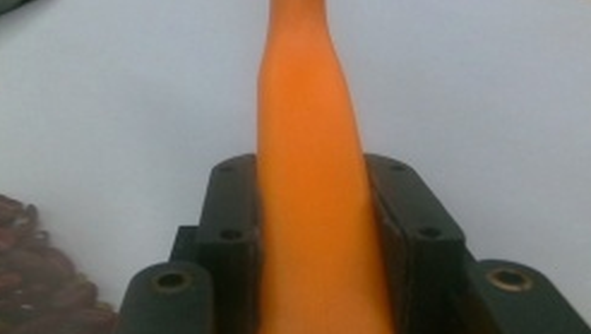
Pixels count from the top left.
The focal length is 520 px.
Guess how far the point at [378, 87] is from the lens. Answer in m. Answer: I'd say 0.237 m.
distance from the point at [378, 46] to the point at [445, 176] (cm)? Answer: It comes to 8.7 cm.
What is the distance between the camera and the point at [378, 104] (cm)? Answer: It's roughly 22.9 cm from the lens.
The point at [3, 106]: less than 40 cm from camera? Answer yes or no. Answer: yes
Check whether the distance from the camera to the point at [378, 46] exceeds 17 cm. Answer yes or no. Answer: yes
